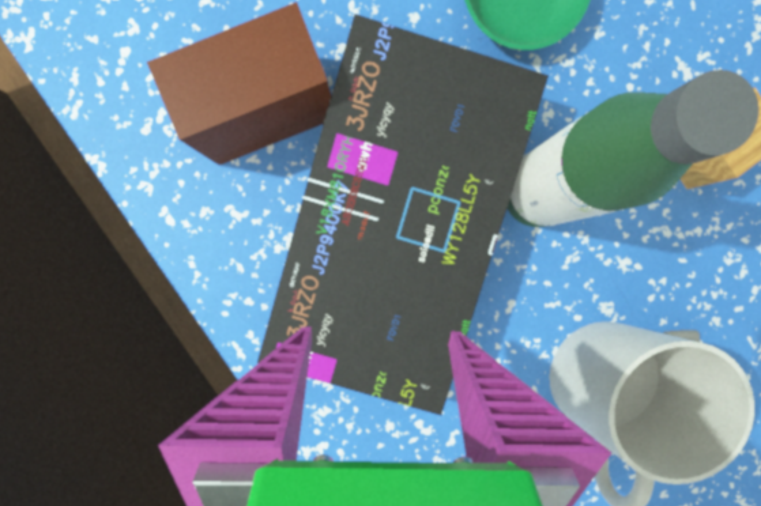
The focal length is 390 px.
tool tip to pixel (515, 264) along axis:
132 millimetres
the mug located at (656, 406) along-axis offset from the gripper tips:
66 millimetres
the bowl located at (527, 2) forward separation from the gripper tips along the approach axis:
228 millimetres
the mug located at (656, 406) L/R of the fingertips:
right
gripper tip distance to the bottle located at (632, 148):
131 millimetres
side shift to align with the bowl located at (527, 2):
109 millimetres right
